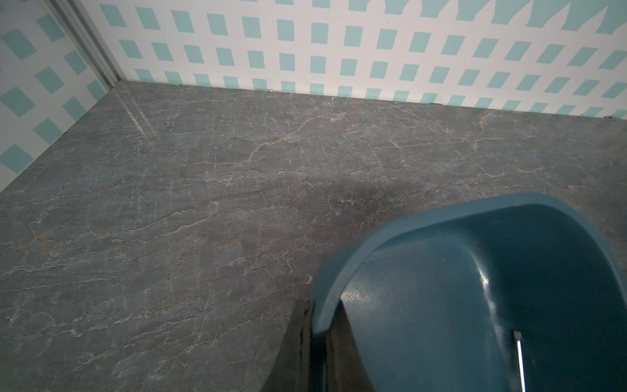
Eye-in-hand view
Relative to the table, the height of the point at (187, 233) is 0 millimeters.
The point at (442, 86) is 17 millimeters above the table.
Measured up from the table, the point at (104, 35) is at 55 millimeters.
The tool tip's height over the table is 125 millimeters.
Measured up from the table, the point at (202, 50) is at 44 millimeters.
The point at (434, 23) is 113 millimeters above the table.
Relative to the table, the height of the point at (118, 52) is 29 millimeters.
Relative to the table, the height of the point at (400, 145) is 0 millimeters.
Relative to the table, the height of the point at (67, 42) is 59 millimeters.
